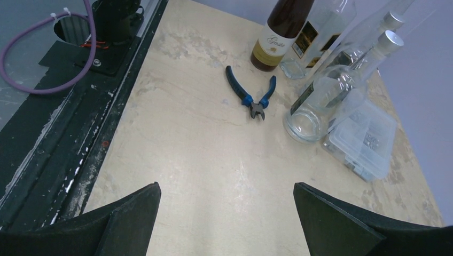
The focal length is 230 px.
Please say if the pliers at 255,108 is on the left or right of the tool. right
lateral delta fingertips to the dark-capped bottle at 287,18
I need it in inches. 4.8 in right
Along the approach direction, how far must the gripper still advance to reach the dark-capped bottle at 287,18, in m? 0.417 m
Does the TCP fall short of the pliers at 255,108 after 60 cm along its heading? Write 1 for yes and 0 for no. 0
